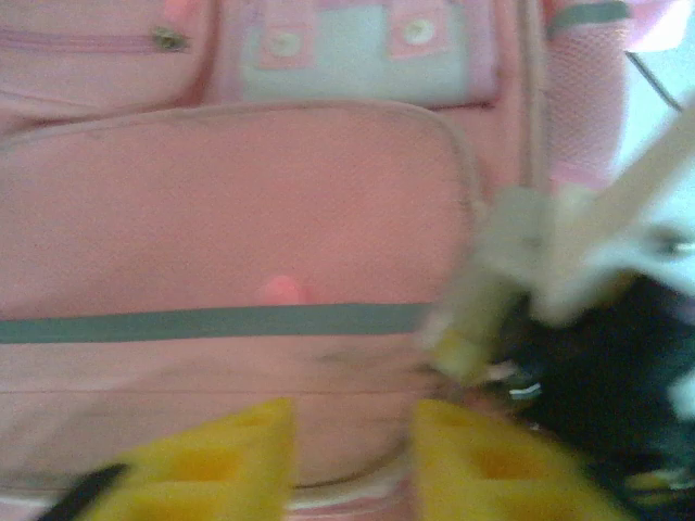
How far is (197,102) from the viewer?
197mm

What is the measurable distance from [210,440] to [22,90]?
201mm

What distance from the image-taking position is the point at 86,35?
202 mm

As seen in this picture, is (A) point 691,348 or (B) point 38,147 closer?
(A) point 691,348

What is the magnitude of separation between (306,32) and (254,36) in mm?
24

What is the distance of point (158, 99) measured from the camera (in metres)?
0.194

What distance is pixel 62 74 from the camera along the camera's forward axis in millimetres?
197

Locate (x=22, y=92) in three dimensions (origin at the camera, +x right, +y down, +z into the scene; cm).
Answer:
(-14.7, -7.7, 19.3)

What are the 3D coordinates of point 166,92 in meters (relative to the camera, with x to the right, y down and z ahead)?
(-0.081, -0.078, 0.194)

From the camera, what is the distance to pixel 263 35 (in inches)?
7.63

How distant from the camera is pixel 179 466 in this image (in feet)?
0.243

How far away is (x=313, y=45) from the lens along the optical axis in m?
0.189

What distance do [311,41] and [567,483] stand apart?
7.42 inches

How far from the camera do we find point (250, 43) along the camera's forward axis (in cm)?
19.4

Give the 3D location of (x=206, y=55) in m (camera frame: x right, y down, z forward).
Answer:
(-0.064, -0.096, 0.197)

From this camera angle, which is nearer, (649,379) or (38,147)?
(649,379)

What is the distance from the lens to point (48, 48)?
200 millimetres

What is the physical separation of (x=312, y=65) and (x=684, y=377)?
0.582 ft

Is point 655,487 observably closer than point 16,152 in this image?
Yes

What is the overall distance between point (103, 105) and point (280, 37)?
0.283 ft
